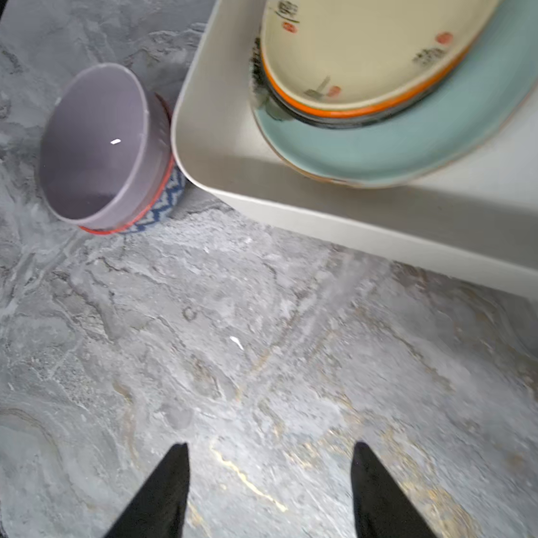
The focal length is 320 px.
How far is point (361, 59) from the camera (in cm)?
21.6
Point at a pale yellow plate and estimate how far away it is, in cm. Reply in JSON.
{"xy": [353, 56], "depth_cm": 21.9}
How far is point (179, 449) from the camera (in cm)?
9.2
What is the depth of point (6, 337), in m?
0.353
